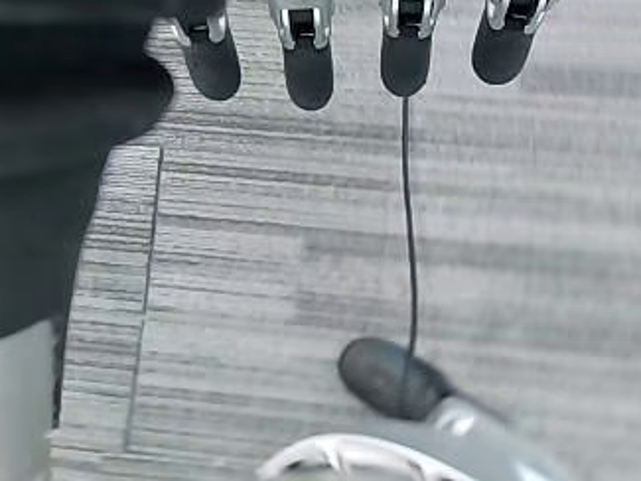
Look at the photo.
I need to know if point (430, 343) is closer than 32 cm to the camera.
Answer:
Nope
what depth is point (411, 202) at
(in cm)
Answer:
~56.2 cm
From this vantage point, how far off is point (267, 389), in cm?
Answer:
~56.1 cm
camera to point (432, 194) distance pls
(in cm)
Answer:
~56.2 cm
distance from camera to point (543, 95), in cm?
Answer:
~56.0 cm
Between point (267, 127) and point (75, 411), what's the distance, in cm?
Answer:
~31.8 cm
